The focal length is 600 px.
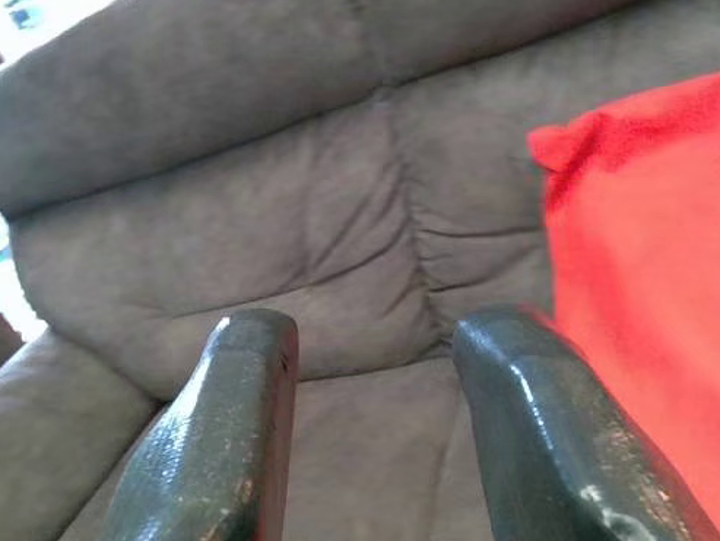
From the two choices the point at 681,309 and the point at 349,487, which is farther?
the point at 349,487

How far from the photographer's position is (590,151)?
55.7 centimetres

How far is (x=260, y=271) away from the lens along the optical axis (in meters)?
0.751

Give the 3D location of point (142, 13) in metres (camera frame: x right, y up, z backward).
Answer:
(-0.251, 0.296, -0.685)

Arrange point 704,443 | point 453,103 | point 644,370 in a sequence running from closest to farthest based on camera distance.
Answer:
point 704,443 < point 644,370 < point 453,103

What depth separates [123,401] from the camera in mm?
850

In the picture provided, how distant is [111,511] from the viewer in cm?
5.6

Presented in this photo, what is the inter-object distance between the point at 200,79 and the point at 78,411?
0.485 meters

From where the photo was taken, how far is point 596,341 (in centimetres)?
45.3

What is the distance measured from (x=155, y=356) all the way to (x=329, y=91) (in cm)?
44.4

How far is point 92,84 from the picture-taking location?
28.87 inches

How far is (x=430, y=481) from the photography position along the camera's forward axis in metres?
0.553

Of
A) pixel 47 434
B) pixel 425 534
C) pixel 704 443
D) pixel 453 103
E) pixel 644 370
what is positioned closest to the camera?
pixel 704 443

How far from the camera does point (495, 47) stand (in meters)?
0.601

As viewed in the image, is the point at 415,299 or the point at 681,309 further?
the point at 415,299

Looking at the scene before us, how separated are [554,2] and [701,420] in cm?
39.8

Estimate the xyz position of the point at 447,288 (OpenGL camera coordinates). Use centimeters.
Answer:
(10.1, -2.1, -69.2)

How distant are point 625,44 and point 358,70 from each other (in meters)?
0.266

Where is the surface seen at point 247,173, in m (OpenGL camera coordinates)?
(-0.140, 0.120, -0.737)

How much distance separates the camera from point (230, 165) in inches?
29.38

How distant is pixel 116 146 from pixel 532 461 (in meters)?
0.801

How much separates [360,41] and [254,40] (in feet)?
0.377

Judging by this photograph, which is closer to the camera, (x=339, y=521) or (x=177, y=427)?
(x=177, y=427)
